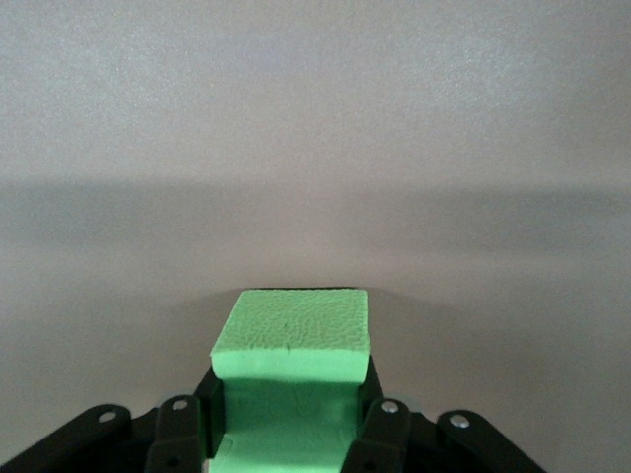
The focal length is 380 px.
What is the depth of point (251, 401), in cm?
13.4
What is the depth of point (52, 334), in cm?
19.8
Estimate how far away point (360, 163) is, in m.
0.172
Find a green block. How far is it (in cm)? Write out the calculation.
Pixel: (292, 349)
Opposite edges: (224, 381), (363, 381)
Apparent size = 363 - 224 = 139 px
True size: about 4.8 cm
Depth = focal length * true size / apparent size = 380 * 4.8 / 139 = 13.1 cm
